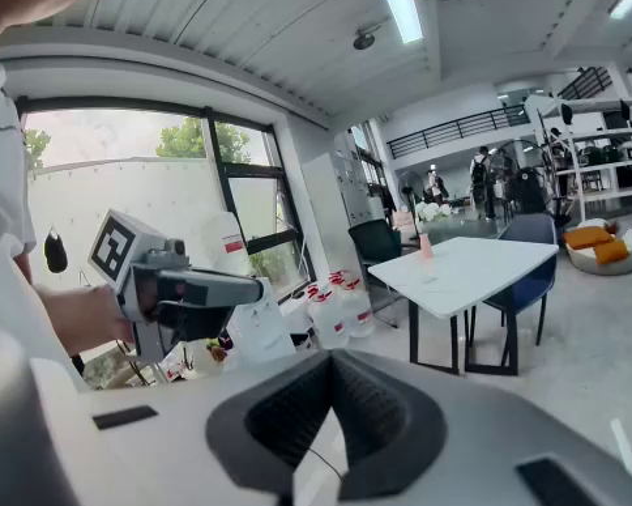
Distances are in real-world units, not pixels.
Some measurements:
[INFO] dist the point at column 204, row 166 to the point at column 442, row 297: 6.9 ft.
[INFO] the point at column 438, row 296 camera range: 1.9 ft.
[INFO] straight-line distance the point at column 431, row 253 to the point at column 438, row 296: 1.6 ft.
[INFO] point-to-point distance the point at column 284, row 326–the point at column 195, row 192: 4.6 ft.
